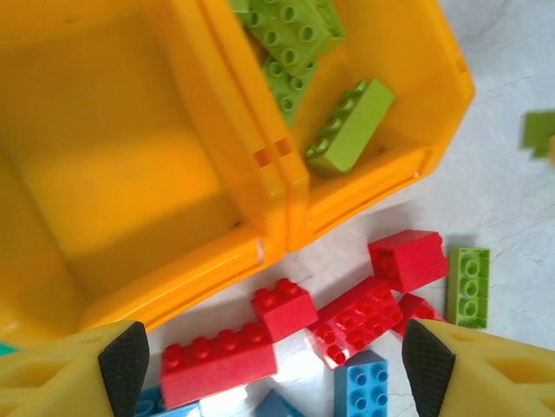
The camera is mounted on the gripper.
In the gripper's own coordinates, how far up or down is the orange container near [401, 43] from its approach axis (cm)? The up/down offset of the orange container near [401, 43] from the tool axis, in the gripper frame, is 7.3 centimetres up.
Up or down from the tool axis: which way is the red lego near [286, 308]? To aim directly at the red lego near [286, 308], the end effector must shift, in its own frame, down.
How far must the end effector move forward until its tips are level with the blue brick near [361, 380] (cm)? The fingertips would come level with the blue brick near [361, 380] after a forward move of 8.5 centimetres.
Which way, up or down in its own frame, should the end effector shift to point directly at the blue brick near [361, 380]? For pointing at the blue brick near [361, 380], the required vertical shift in the end effector's frame is down.
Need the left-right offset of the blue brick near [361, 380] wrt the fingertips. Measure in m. Relative to the jaws, the side-to-side position of the blue brick near [361, 380] is 0.059 metres to the right.
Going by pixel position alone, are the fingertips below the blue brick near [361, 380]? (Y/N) N.
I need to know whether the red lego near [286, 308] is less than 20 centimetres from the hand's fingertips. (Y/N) Y
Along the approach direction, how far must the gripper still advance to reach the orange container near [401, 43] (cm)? The forward distance from the fingertips along the gripper's axis to the orange container near [401, 43] is 15.1 centimetres.
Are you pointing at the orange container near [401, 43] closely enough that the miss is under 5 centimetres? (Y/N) N
